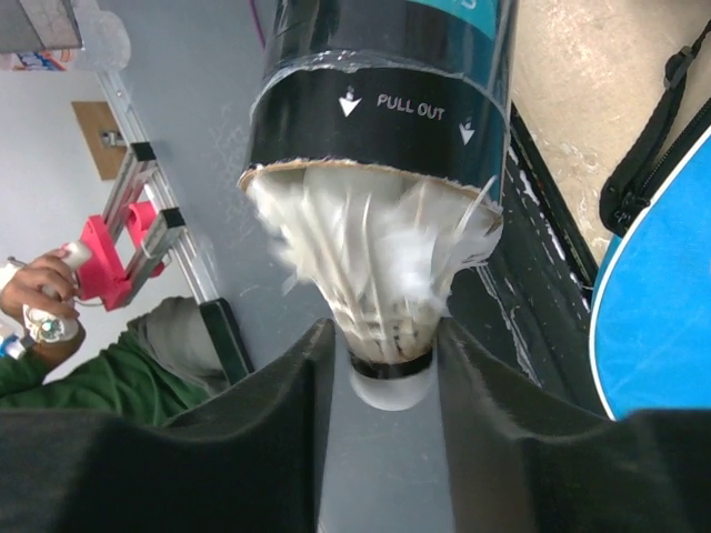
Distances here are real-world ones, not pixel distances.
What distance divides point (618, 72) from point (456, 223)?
8.32 inches

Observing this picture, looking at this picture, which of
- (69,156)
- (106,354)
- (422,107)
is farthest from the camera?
(69,156)

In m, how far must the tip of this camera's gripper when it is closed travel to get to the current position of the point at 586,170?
0.206

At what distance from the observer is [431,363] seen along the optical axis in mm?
137

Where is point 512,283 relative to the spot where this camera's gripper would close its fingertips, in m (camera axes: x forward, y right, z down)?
(0.194, 0.105, -0.005)

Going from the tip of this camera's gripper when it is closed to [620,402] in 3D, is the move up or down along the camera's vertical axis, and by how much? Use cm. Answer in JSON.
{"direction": "down", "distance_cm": 6.8}

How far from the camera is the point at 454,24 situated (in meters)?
0.111

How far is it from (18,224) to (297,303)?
231.5 centimetres

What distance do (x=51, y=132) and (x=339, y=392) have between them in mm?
2644

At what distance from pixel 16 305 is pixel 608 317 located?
0.932 metres

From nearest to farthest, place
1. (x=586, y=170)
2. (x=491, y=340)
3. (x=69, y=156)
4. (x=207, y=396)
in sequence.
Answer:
(x=586, y=170) < (x=491, y=340) < (x=207, y=396) < (x=69, y=156)

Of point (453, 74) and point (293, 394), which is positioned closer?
point (293, 394)

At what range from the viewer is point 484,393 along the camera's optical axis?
83 millimetres

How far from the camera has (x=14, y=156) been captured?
2418mm

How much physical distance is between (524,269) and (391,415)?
0.229m

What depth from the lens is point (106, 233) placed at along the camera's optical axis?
3.038 ft

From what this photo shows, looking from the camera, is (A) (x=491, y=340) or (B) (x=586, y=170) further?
(A) (x=491, y=340)

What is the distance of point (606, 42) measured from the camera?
0.851ft

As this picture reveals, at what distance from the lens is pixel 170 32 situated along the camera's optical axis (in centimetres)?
59.8

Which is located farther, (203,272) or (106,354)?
(106,354)

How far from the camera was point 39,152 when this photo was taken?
97.86 inches

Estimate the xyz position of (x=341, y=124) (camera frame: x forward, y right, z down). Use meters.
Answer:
(0.107, -0.003, -0.031)

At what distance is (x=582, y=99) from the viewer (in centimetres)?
27.7

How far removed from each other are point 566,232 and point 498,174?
211mm

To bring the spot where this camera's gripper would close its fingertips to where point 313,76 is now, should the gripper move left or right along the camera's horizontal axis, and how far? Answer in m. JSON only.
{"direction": "left", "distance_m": 0.019}

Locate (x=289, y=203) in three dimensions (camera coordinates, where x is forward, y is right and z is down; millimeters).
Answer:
(115, -15, -15)

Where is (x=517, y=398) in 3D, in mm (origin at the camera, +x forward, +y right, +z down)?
(80, 28, 23)
